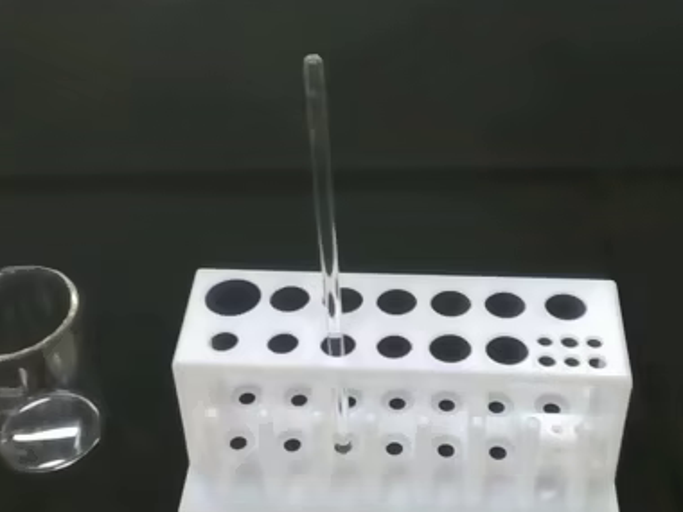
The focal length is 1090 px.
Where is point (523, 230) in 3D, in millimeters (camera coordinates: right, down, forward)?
(126, -17, 753)

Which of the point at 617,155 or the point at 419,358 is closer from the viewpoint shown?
the point at 419,358

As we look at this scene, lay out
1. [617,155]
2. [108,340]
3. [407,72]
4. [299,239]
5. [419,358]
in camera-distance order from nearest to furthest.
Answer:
[419,358] < [108,340] < [299,239] < [617,155] < [407,72]

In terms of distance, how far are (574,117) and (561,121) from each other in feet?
0.04

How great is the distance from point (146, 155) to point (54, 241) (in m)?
0.11

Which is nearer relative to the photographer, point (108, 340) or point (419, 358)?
point (419, 358)

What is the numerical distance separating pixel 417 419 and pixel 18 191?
1.252 feet

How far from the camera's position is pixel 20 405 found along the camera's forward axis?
1.882 ft

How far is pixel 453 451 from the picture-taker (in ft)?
1.92

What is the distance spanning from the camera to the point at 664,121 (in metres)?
0.84

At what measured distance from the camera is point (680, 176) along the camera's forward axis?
0.79 metres

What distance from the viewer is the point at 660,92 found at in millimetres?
874

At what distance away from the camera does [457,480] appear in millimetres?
592

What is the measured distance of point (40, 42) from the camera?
0.95m

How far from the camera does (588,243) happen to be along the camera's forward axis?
742 mm

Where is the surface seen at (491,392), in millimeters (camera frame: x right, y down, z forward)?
(75, 68, 549)

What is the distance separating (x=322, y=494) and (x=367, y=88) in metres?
0.40
